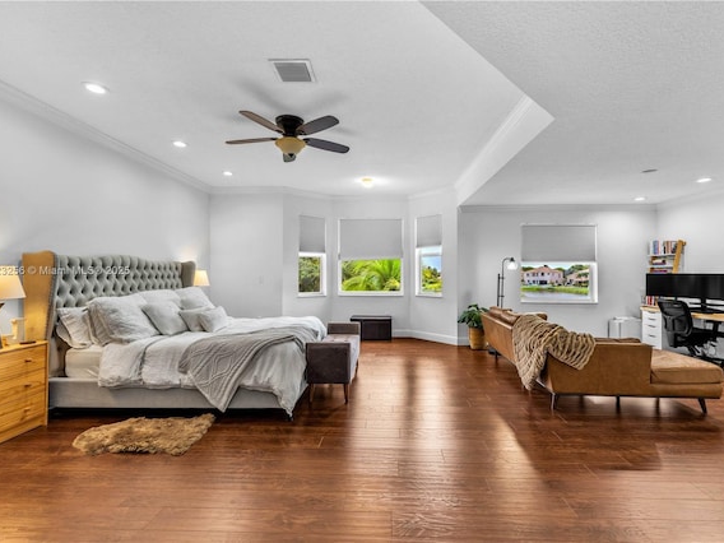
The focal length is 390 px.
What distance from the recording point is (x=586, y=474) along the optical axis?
243 centimetres

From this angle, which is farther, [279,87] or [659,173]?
[659,173]

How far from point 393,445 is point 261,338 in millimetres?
1469

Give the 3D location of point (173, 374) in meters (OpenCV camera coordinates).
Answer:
(-1.65, 0.90, 3.47)

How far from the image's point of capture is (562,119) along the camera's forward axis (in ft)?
9.88

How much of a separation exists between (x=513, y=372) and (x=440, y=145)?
3.03m

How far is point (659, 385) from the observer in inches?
133

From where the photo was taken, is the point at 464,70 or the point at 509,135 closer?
the point at 464,70

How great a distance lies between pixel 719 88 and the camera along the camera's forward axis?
2.47 meters

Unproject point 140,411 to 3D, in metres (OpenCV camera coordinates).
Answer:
(-2.05, 1.30, 3.67)

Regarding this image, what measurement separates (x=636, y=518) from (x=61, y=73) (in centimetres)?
484

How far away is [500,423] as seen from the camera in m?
3.28

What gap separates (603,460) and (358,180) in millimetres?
4856

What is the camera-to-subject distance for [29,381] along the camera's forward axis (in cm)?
324

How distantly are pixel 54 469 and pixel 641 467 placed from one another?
3.89 m

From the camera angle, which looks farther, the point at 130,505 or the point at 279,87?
the point at 279,87

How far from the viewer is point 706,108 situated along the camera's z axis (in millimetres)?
2773

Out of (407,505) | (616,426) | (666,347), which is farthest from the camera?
(666,347)

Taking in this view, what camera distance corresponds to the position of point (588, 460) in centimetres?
262

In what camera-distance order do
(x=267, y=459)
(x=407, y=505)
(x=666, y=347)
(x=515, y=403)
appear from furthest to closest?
1. (x=666, y=347)
2. (x=515, y=403)
3. (x=267, y=459)
4. (x=407, y=505)

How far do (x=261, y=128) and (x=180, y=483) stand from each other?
3231 millimetres

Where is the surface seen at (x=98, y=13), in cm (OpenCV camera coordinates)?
(-154, -152, 233)

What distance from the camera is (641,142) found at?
352cm
